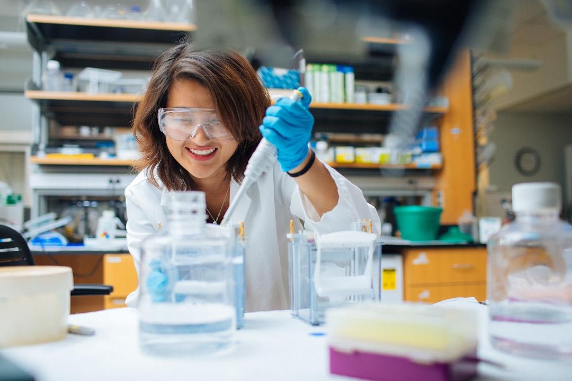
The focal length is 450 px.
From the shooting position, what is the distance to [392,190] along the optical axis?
147 inches

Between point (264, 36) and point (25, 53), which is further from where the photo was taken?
point (25, 53)

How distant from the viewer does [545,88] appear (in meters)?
6.14

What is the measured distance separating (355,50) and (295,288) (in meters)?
0.44

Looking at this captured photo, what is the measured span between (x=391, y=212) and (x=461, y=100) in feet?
3.49

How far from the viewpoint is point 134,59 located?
3533 millimetres

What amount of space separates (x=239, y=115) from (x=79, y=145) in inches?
96.7

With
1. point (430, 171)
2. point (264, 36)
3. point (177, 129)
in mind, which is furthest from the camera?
point (430, 171)

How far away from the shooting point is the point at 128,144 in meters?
3.28

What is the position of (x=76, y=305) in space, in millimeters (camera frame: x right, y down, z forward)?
(-1347, 741, 2895)

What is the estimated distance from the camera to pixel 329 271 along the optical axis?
30.0 inches

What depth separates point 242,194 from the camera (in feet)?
2.48

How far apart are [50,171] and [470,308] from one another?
3.21m

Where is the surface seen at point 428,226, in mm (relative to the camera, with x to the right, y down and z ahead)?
(978, 245, 3084)

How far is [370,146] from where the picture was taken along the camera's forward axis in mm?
3854

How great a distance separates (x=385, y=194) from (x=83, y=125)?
2.47 metres

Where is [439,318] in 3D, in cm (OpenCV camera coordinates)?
(17, 14, 49)

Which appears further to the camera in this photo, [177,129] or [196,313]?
[177,129]

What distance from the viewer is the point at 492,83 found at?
148 inches

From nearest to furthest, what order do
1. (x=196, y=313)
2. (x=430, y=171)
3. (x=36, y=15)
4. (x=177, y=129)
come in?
(x=196, y=313)
(x=177, y=129)
(x=36, y=15)
(x=430, y=171)

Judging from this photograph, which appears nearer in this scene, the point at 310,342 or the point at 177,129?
the point at 310,342

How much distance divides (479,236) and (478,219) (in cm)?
27

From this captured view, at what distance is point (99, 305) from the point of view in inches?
113
